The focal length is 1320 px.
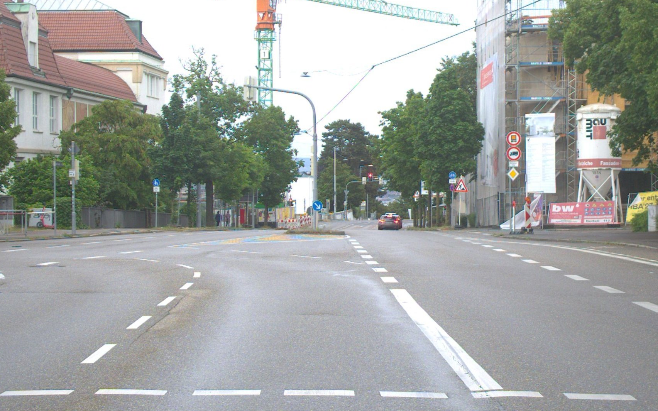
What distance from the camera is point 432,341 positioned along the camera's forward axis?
13570 mm

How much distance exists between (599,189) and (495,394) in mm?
67828

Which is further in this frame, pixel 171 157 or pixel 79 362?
pixel 171 157

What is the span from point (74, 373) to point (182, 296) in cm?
783

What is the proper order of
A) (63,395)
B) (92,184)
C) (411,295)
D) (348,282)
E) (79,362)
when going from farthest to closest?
(92,184), (348,282), (411,295), (79,362), (63,395)

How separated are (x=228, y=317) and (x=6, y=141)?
150 ft

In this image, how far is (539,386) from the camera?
10.4 meters

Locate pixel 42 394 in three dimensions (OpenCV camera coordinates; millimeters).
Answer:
(-2124, 1395, 9816)

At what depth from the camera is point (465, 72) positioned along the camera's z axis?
77385mm

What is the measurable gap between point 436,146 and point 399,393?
6779cm

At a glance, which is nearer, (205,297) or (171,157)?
(205,297)

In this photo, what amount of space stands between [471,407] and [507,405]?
266 millimetres

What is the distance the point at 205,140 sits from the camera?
7909 centimetres

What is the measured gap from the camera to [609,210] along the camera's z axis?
69.9 meters

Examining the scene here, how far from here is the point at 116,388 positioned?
400 inches

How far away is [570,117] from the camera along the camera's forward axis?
250 ft

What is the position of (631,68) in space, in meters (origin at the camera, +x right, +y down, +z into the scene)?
(10.60, -4.79, 46.34)

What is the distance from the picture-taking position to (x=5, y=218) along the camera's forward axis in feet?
176

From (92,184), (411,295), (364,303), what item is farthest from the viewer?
(92,184)

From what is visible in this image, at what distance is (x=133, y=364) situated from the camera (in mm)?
11704

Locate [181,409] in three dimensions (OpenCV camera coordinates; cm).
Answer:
(-104, 143, 933)

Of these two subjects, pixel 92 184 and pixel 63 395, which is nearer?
pixel 63 395

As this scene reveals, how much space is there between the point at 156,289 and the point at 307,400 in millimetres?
11409
